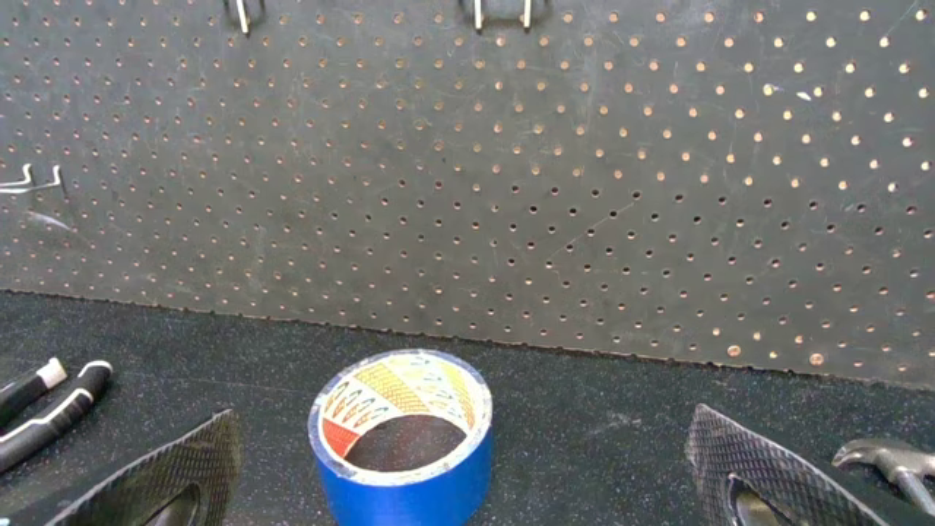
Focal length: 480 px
In gripper coordinates, the vertical delta from the gripper's pointing axis to the pliers at (37,433) is 0.147 m down.
In gripper coordinates, the vertical delta from the gripper's pointing axis to the tape roll at (401,437) is 0.151 m down.
The fingertips would draw level with the pliers at (37,433) after a forward move of 0.124 m.
The off-center distance of the pegboard at (624,180) from the gripper centerline is 0.095 m to the right.
Measured sideways from the fingers, the position of the tape roll at (401,437) is 0.041 m to the left.
The gripper's remaining advance to be level with the pegboard at (624,180) is 0.215 m.
